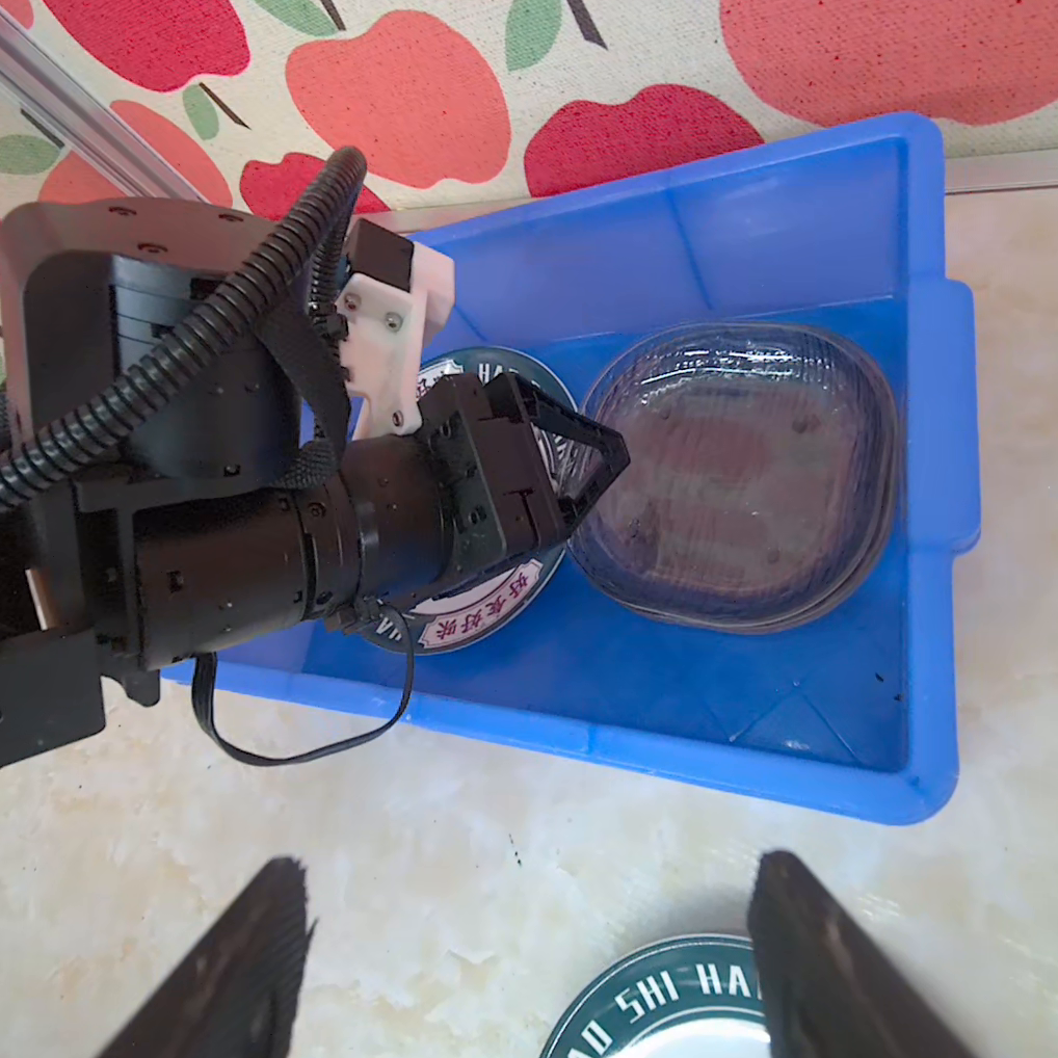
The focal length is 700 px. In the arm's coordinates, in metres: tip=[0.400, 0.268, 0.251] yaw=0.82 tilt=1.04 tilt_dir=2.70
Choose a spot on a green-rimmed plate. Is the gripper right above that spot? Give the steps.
Green-rimmed plate: at (657, 1057)
Spot straight below the gripper: (791, 894)
Offset right in the picture ≈ -0.061 m
Offset up in the picture ≈ -0.054 m
Picture right, in the arm's axes = (cos(yaw), sin(yaw)) = (cos(0.82), sin(0.82)) = (0.682, 0.731)
Picture up, in the arm's axes = (-sin(yaw), cos(yaw)) = (-0.731, 0.682)
Move = offset right * picture right + offset up * picture up = -0.061 * (0.682, 0.731) + (-0.054) * (-0.731, 0.682) = (-0.002, -0.081) m
Target = tip + move = (0.400, 0.268) + (-0.002, -0.081) = (0.398, 0.187) m
Distance to move = sqrt((-0.002)^2 + (-0.081)^2) = 0.081 m
Lined up (within 0.02 m)? 0.081 >= 0.02, so no
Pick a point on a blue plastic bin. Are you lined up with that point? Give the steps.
Blue plastic bin: at (796, 230)
Spot straight below the gripper: (791, 894)
Offset right in the picture ≈ 0.057 m
Offset up in the picture ≈ 0.251 m
Picture right, in the arm's axes = (cos(yaw), sin(yaw)) = (cos(0.82), sin(0.82)) = (0.682, 0.731)
Picture up, in the arm's axes = (-sin(yaw), cos(yaw)) = (-0.731, 0.682)
Move = offset right * picture right + offset up * picture up = 0.057 * (0.682, 0.731) + 0.251 * (-0.731, 0.682) = (-0.145, 0.213) m
Target = tip + move = (0.400, 0.268) + (-0.145, 0.213) = (0.255, 0.481) m
Distance to move = sqrt((-0.145)^2 + 0.213^2) = 0.258 m
Lined up (within 0.02 m)? 0.258 >= 0.02, so no
